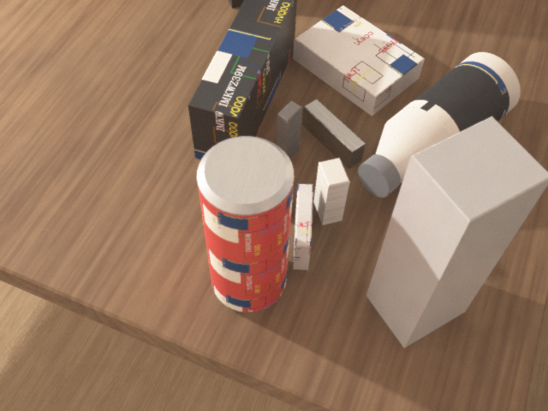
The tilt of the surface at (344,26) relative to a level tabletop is 0°.
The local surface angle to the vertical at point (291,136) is 0°.
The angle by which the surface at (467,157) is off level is 0°.
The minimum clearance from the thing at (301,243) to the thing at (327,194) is 5 millimetres.
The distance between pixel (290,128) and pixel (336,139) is 42 millimetres.
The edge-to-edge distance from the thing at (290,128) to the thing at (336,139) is 20 millimetres.
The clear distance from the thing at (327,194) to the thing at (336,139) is 31 millimetres.
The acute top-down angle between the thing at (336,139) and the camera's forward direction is 40°.
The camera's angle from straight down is 33°.
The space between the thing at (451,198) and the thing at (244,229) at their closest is 57 millimetres.
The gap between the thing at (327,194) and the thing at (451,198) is 61 millimetres.
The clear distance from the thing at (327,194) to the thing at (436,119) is 19 millimetres.
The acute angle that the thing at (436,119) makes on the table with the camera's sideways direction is 44°.
